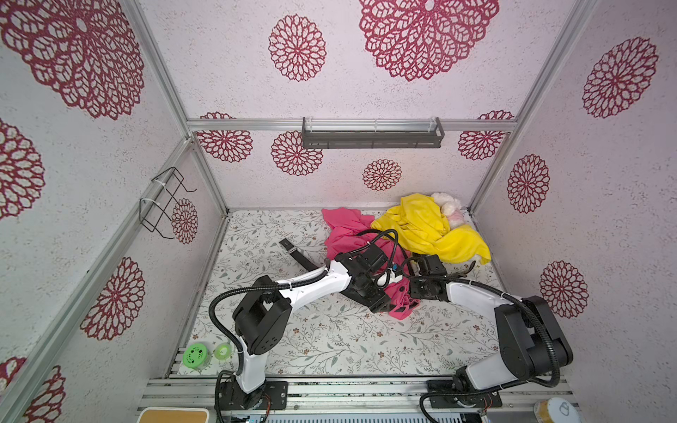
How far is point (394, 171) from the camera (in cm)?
113.3
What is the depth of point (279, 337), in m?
0.512
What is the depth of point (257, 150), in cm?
104.2
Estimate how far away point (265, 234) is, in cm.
114.0
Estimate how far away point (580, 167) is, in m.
0.725
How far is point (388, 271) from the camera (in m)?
0.752
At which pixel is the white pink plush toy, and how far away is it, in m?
(457, 215), 1.069 m
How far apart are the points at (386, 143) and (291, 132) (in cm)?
35.8
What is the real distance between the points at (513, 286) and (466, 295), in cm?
56.3
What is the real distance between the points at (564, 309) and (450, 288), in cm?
43.6
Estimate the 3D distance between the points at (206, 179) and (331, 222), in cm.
55.8
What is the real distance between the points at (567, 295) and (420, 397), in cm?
53.3
